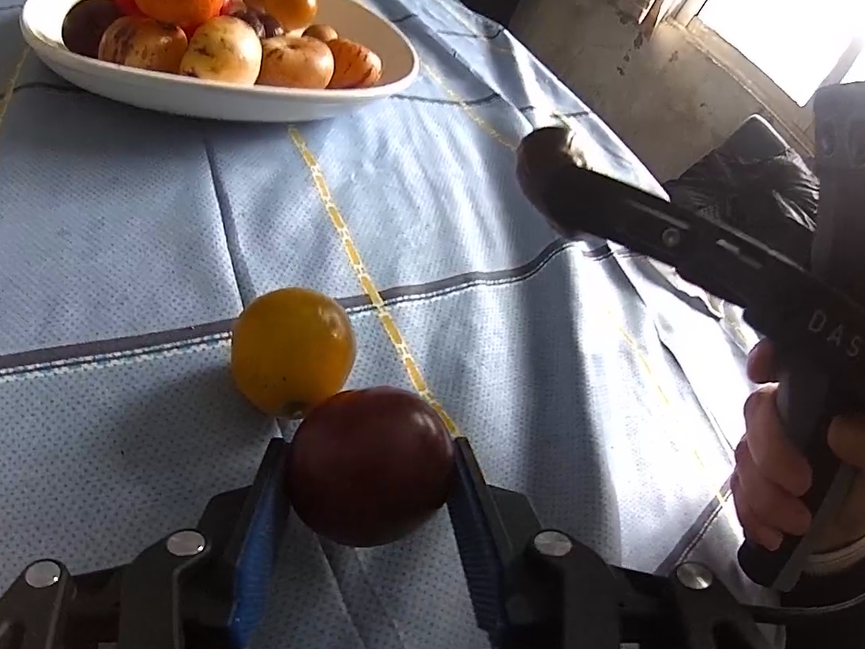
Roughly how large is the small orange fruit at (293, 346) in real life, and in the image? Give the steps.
Real span ≈ 3.5 cm
Edge pixels: (293, 288), (293, 416)
Span in the image = 416 - 288 = 128 px
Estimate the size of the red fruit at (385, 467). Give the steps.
Real span ≈ 3.9 cm
Edge pixels: (287, 467), (453, 467)
Span in the image = 453 - 287 = 166 px
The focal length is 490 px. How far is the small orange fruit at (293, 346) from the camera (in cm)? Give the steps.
Distance = focal length · real span / span in the image = 490 · 3.5 / 128 = 13.4 cm
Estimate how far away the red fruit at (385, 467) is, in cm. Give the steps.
Distance = focal length · real span / span in the image = 490 · 3.9 / 166 = 11.5 cm
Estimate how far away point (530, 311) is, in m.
0.23
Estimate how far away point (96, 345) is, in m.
0.14
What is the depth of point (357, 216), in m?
0.22
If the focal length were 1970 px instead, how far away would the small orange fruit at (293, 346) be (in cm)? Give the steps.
Distance = focal length · real span / span in the image = 1970 · 3.5 / 128 = 53.9 cm
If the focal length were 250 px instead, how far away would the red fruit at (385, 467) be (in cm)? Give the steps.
Distance = focal length · real span / span in the image = 250 · 3.9 / 166 = 5.9 cm
